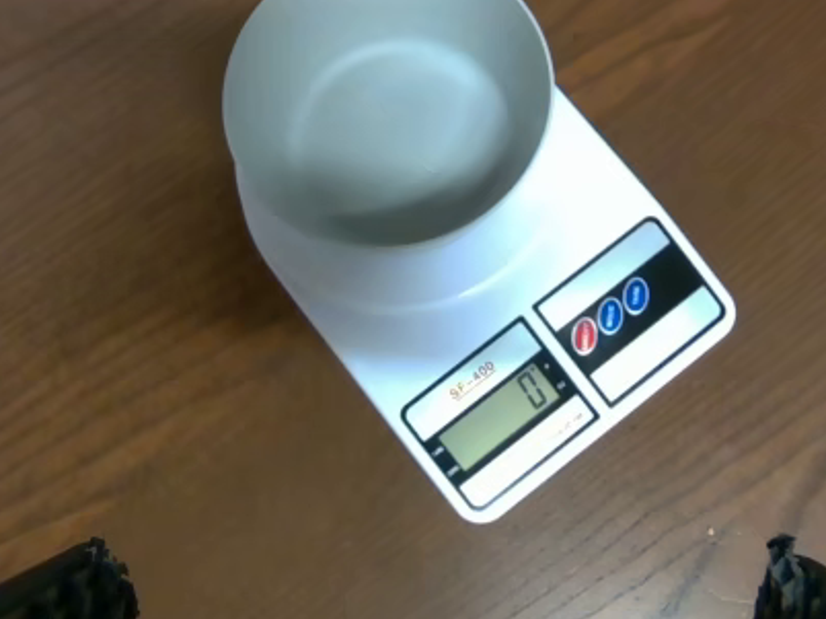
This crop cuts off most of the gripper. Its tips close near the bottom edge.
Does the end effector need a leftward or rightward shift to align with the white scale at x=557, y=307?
Right
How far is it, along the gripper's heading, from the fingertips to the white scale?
0.197 m
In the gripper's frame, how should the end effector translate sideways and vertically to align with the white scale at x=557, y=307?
Right: 0.048 m, down: 0.035 m
